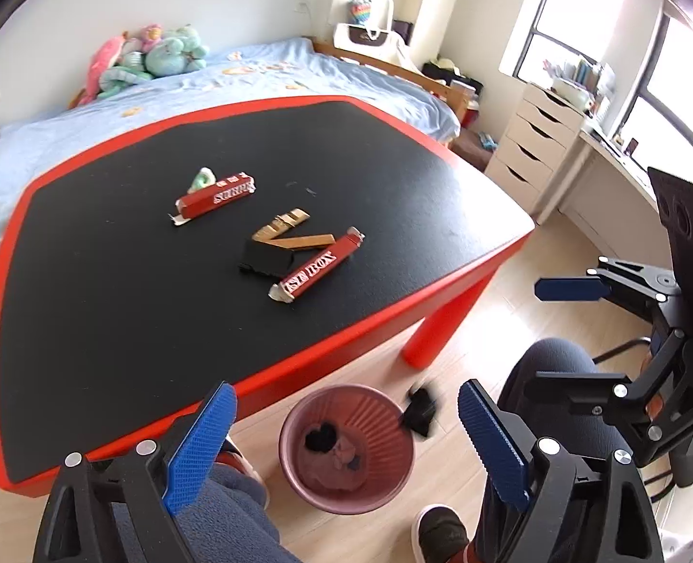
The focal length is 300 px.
**From the camera's viewpoint, is the spot at (359, 173) closer in than the spot at (357, 448)? Yes or no?**
yes

**Is the spot at (383, 73) in excess of 0.7 m from the lens? Yes or no?**
yes

**Give the depth of the spot at (180, 382) relative to the camera. Roughly is fine.**
0.16 m

